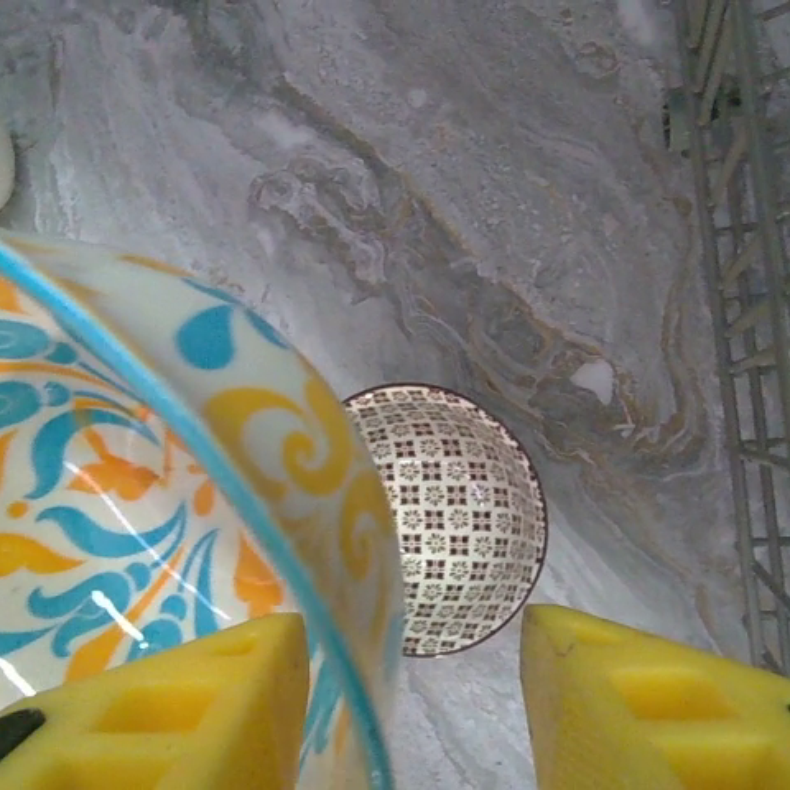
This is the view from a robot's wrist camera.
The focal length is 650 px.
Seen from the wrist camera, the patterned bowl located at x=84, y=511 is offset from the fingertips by 2.8 inches to the left.
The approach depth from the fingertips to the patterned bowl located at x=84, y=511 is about 1.8 inches.
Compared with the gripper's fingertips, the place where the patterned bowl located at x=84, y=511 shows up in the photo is higher.
